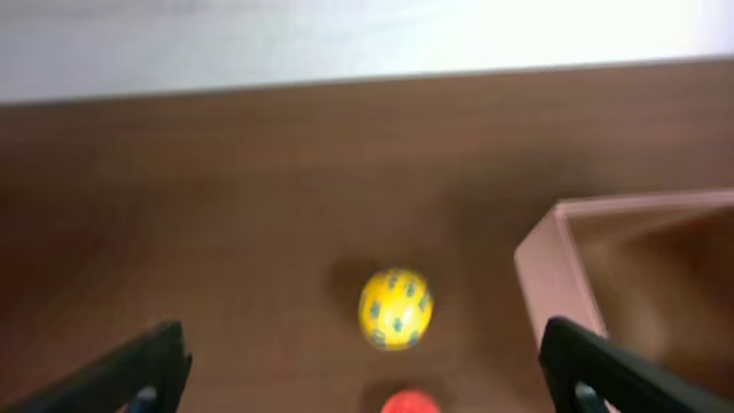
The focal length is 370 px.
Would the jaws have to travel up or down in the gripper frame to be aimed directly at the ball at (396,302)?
Down.
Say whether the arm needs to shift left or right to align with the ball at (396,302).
Right.
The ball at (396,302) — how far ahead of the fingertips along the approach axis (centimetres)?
17.9cm.
